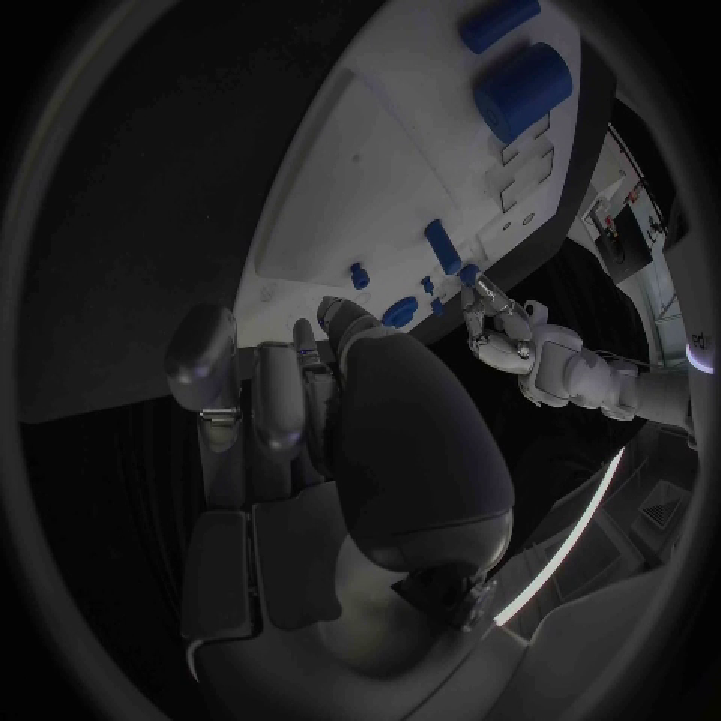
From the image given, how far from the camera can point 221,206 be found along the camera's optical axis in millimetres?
86

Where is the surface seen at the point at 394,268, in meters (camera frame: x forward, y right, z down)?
(0.190, 0.039, -0.073)

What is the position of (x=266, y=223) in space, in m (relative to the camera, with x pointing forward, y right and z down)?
(0.102, -0.052, -0.064)

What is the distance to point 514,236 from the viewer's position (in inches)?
9.61

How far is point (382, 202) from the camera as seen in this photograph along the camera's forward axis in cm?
11.1

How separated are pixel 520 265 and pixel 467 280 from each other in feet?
1.034

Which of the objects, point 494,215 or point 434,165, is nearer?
point 434,165

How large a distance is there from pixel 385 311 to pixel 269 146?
24.8 cm

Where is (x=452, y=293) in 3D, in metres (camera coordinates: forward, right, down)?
(0.369, 0.195, -0.107)

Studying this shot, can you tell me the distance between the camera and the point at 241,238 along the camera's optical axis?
11.0cm

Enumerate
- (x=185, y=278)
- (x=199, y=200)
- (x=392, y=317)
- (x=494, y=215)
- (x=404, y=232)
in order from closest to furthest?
(x=199, y=200), (x=185, y=278), (x=404, y=232), (x=494, y=215), (x=392, y=317)

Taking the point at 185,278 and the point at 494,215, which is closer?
the point at 185,278

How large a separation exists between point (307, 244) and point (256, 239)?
0.033 metres

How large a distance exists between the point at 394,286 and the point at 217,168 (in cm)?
20.6

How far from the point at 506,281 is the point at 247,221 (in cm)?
64.4

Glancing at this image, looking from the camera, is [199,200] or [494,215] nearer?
[199,200]

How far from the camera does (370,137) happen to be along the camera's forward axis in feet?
0.240

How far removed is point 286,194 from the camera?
3.37 inches

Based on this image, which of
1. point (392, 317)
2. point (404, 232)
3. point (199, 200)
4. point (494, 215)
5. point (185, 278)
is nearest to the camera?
point (199, 200)

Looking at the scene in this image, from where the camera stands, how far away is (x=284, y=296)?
0.559 ft

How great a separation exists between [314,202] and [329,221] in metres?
0.017

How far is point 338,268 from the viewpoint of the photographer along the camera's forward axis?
0.493ft

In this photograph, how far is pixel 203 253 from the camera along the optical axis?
0.102m
